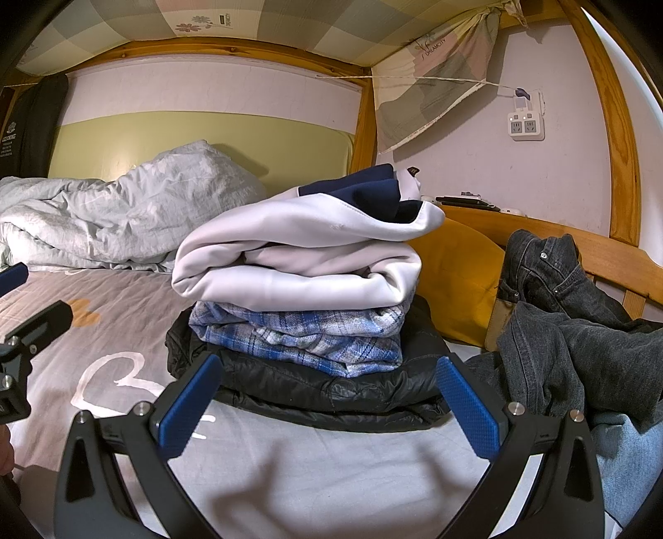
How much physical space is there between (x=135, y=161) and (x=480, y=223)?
115.9 centimetres

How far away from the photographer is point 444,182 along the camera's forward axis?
0.685 meters

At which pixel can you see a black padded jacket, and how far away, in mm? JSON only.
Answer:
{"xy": [332, 390], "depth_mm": 183}

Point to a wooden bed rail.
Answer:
[580, 245]

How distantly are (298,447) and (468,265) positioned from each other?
0.354 metres

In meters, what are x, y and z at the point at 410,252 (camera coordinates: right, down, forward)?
(0.063, -0.022, 0.190)

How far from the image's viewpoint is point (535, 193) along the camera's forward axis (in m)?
0.412

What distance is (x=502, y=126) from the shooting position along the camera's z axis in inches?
18.27

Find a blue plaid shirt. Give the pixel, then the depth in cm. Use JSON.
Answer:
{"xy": [307, 336], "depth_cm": 19.4}

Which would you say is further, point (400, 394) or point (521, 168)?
point (521, 168)

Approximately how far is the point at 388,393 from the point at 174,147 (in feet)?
3.449

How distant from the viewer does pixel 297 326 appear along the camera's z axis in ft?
0.631

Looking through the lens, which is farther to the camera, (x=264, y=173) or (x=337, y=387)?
(x=264, y=173)

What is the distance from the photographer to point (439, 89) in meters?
0.532

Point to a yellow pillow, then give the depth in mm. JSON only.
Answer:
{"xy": [456, 274], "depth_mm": 375}

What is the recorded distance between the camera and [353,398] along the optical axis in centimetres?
17.9

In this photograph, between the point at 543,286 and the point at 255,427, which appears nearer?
the point at 255,427

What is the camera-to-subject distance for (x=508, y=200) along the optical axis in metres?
0.488

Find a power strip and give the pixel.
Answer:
(526, 125)

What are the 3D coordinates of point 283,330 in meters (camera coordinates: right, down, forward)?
(-0.036, 0.039, 0.193)

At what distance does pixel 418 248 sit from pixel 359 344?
0.281 meters

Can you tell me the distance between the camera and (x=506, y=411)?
62mm
